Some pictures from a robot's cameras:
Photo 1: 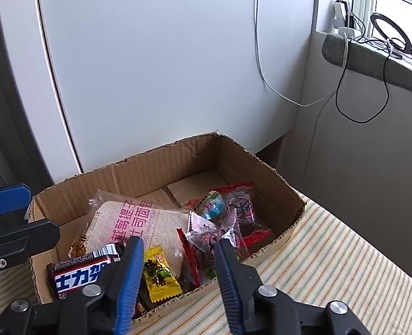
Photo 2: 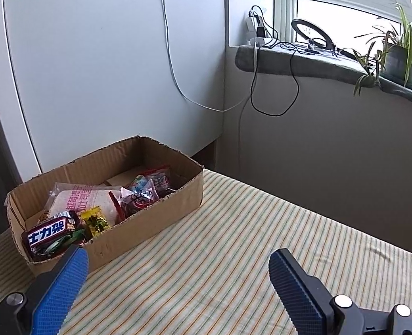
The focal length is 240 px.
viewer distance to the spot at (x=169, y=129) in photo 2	60.6 cm
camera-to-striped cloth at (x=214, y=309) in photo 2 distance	22.5 cm
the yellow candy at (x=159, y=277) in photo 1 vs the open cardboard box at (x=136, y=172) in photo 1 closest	the yellow candy
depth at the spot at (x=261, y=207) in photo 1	28.9 cm
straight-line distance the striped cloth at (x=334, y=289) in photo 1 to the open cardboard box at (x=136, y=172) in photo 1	27.2 cm
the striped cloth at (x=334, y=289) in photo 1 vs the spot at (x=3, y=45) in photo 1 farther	the striped cloth at (x=334, y=289) in photo 1
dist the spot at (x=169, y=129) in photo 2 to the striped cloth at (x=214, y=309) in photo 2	46.3 cm
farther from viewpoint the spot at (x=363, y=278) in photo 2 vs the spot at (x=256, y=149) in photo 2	the spot at (x=256, y=149) in photo 2
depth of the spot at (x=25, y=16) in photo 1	14.2 cm
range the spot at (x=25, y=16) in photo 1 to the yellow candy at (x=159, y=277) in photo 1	26.4 cm
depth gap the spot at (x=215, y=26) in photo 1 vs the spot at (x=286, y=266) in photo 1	8.0 cm
